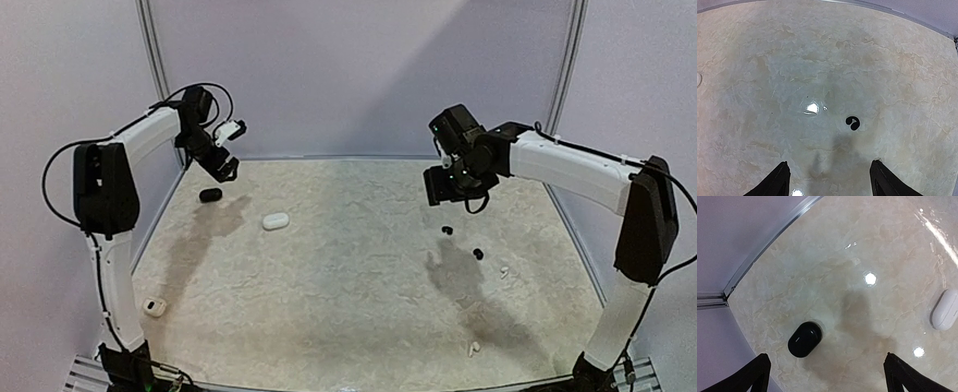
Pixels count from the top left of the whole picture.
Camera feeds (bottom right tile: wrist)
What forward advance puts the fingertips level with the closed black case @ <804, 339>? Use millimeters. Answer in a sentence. For the fingertips to be even with the closed black case @ <804, 339>, the arm must advance 90 mm.
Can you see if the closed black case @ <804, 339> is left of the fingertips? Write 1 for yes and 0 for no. 1
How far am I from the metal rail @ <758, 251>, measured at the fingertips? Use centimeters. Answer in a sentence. Measured from the fingertips, the metal rail @ <758, 251> is 25.2 cm away.
